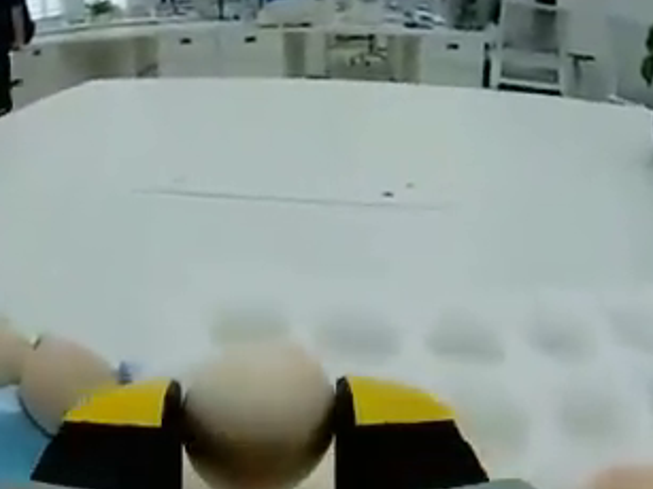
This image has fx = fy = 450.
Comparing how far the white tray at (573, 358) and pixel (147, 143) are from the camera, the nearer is the white tray at (573, 358).
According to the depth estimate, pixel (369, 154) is 51.9 cm from the camera.
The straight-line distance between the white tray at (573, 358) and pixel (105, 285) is 30.3 cm.
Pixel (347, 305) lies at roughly 28.1 cm from the camera.
